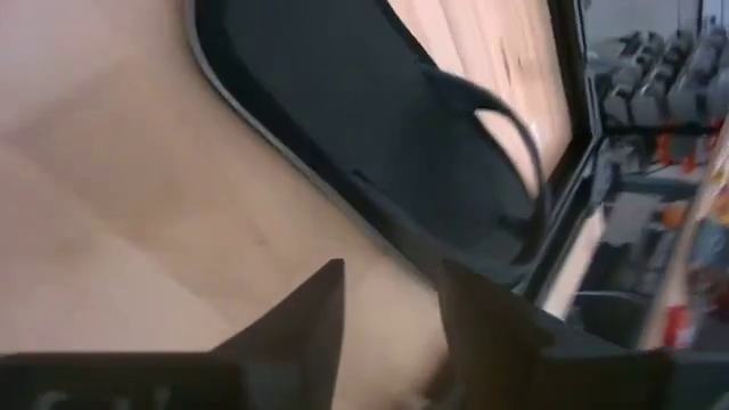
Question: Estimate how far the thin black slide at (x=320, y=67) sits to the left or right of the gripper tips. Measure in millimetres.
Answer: 27 to the left

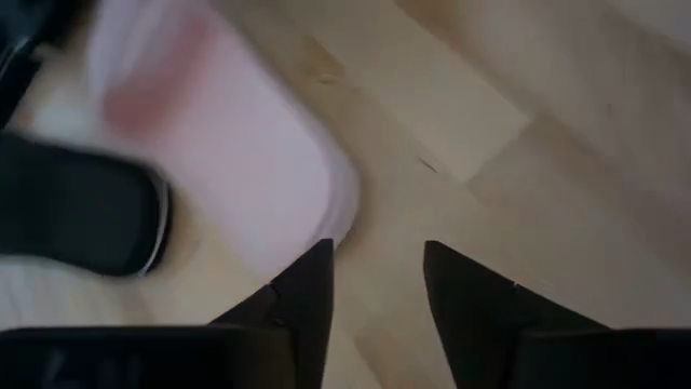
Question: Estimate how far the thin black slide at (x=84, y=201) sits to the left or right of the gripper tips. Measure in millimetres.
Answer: 199 to the left

